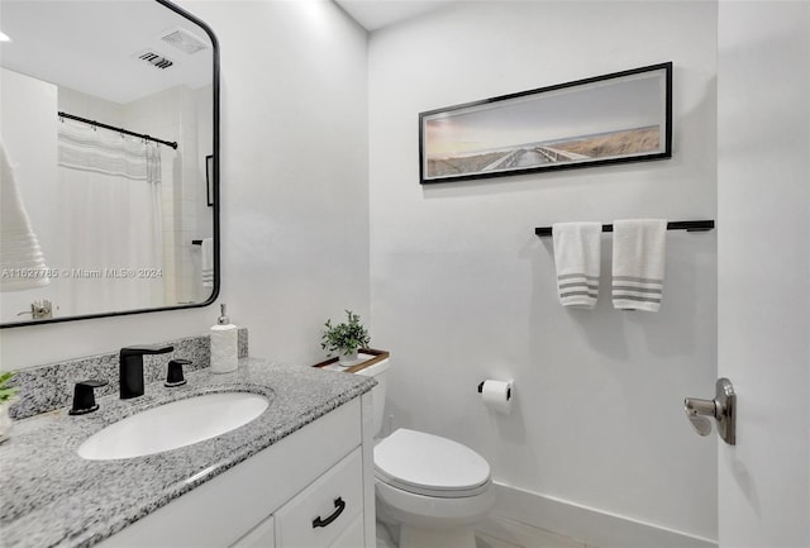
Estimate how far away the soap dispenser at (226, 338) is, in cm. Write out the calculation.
Opposite edges: (223, 303), (224, 373)
Physical size ≈ 21.3 cm
Size in the image = √((224 - 223)² + (373 - 303)²) = 70 px
Focal length ≈ 370 px
Depth = focal length × physical size / size in the image = 370 × 21.3 / 70 = 112.6 cm
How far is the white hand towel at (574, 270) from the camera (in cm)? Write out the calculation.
Opposite edges: (577, 222), (573, 307)
Physical size ≈ 34.4 cm
Size in the image = √((577 - 573)² + (307 - 222)²) = 85 px
Depth = focal length × physical size / size in the image = 370 × 34.4 / 85 = 149.7 cm
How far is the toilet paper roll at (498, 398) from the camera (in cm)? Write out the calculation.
Opposite edges: (479, 393), (514, 393)
Physical size ≈ 15.7 cm
Size in the image = 514 - 479 = 35 px
Depth = focal length × physical size / size in the image = 370 × 15.7 / 35 = 166.0 cm
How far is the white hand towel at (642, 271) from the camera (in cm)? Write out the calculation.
Opposite edges: (640, 219), (637, 310)
Physical size ≈ 34.8 cm
Size in the image = √((640 - 637)² + (310 - 219)²) = 91 px
Depth = focal length × physical size / size in the image = 370 × 34.8 / 91 = 141.5 cm
